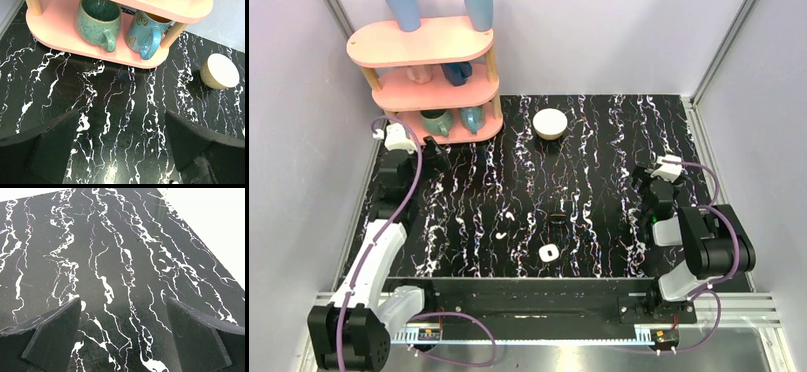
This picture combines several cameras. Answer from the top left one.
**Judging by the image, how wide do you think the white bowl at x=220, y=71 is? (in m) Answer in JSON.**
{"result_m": 0.116}

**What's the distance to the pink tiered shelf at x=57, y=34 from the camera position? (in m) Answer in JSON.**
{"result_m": 0.365}

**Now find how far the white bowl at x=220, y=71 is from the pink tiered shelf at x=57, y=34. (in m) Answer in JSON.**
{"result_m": 0.463}

